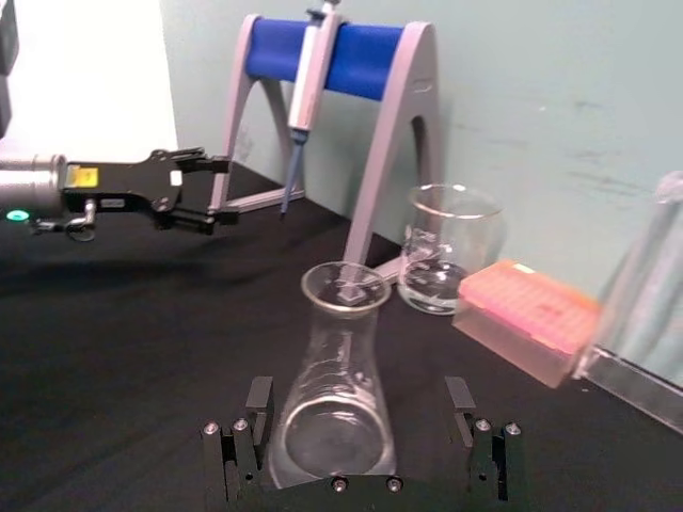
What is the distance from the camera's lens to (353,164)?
621mm

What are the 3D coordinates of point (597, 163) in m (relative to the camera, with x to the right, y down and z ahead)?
(0.233, -0.084, 0.375)

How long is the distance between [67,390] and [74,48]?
862mm

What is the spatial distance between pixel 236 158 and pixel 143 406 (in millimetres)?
646

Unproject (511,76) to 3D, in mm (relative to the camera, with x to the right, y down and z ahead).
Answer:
(170, -177, 411)

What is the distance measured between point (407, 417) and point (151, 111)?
100.4cm

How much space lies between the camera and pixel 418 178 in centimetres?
48.3

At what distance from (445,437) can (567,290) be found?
198 mm

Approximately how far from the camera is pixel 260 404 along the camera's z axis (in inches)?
5.78

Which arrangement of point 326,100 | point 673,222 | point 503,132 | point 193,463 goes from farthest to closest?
point 326,100, point 503,132, point 673,222, point 193,463

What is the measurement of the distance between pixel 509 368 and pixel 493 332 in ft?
0.115

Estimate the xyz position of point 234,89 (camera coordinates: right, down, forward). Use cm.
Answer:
(-14.2, -22.7, 56.9)

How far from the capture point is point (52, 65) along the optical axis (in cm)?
87.7

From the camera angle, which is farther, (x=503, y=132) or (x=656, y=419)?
(x=503, y=132)

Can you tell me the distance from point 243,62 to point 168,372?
0.410 metres

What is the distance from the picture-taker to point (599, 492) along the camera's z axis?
0.282 metres

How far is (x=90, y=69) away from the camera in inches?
36.24

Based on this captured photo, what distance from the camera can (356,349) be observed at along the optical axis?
222 millimetres

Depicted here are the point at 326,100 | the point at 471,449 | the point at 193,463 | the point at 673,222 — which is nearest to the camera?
the point at 471,449

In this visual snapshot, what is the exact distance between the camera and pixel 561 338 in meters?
0.348

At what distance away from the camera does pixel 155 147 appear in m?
1.078

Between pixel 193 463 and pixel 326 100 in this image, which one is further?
pixel 326 100
